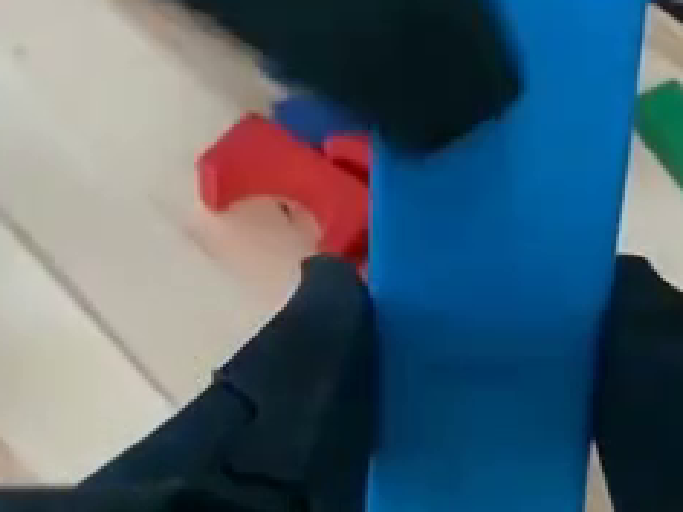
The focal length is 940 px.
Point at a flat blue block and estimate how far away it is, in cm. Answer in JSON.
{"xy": [499, 238], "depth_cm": 8.9}
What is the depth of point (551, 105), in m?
0.084
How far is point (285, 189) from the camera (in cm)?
33.9
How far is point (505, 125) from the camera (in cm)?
8.5
